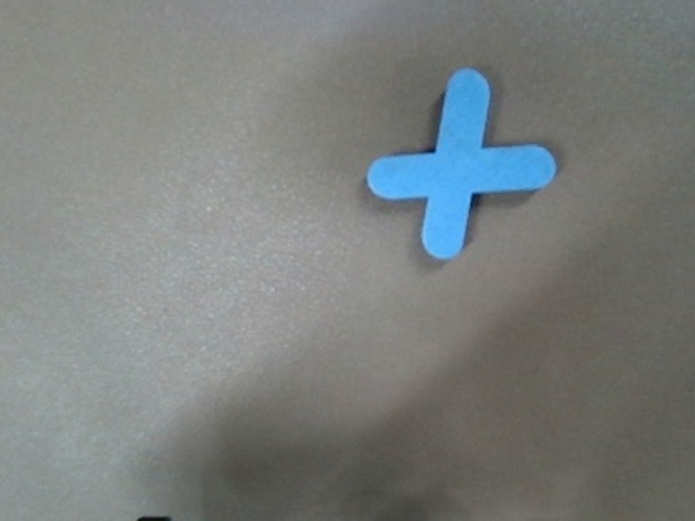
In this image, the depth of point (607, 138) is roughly one hundred thirty-five millimetres.
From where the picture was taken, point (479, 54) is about one hundred thirty-seven millimetres away.
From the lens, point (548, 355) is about one hundred forty-two millimetres away.
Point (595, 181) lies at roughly one hundred thirty-seven millimetres from the camera.
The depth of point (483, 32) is one hundred thirty-seven millimetres.
